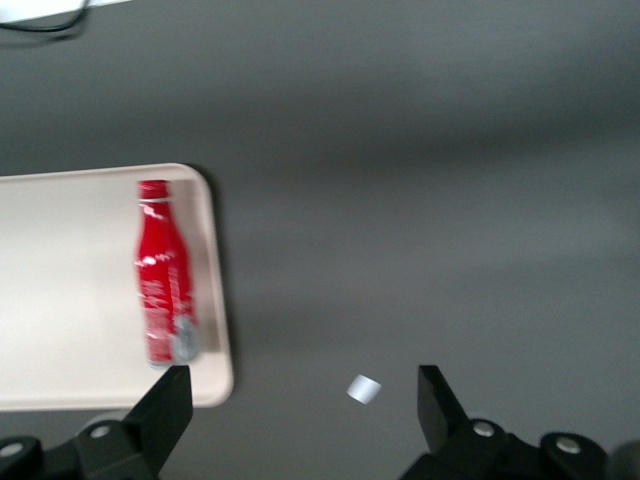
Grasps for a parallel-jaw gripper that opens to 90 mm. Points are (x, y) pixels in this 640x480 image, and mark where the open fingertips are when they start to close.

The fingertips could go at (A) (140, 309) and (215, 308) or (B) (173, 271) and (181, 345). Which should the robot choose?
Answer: A

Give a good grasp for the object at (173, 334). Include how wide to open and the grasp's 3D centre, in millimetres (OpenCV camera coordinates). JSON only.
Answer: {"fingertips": [[133, 287], [214, 282]], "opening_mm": 86, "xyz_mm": [-154, 45, 393]}

